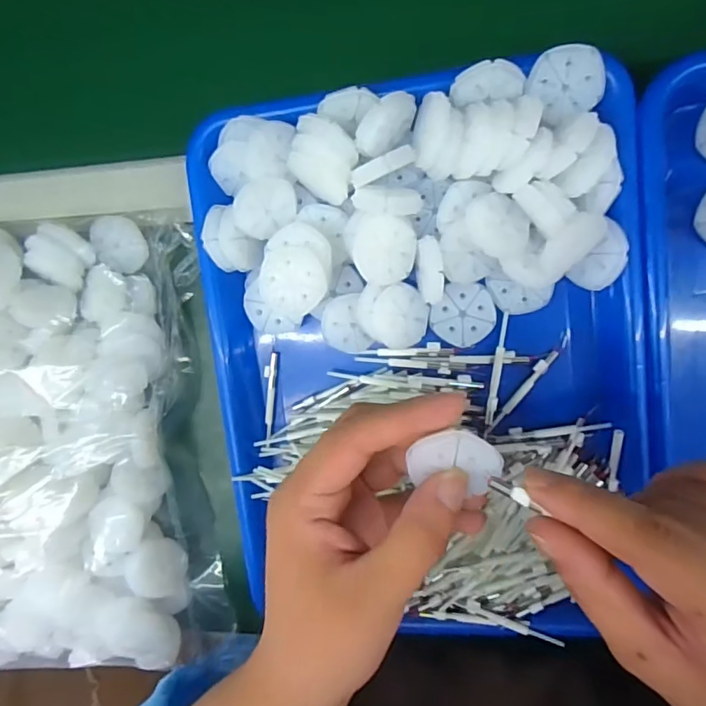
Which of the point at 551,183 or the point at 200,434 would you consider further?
the point at 200,434

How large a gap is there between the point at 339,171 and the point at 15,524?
0.298 metres

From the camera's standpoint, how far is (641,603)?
0.656 feet

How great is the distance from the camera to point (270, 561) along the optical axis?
230 millimetres

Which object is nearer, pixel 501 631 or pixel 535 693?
pixel 535 693

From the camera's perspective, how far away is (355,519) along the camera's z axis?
0.847ft

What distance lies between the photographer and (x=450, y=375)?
1.077 feet

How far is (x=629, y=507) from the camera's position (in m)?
0.188

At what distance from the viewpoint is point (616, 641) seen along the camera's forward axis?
0.203m

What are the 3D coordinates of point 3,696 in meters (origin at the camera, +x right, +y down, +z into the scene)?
(-0.496, 0.487, 0.749)

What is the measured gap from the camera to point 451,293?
12.52 inches

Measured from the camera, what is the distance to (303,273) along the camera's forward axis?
0.966 feet

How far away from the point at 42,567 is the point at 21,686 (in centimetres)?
61.1

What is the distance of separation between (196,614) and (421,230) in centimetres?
31.8

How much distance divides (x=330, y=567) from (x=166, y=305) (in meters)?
0.211

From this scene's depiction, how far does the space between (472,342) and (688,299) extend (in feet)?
0.413

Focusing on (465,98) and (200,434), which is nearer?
(465,98)

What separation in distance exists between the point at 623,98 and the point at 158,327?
29.7cm

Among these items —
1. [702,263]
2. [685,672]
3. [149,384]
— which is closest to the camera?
[685,672]

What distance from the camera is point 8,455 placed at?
12.71 inches

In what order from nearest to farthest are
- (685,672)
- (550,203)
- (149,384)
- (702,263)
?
(685,672), (550,203), (702,263), (149,384)

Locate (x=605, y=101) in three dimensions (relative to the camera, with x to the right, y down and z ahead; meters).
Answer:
(0.132, -0.131, 0.276)

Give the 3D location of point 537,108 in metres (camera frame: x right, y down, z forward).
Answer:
(0.093, -0.122, 0.265)
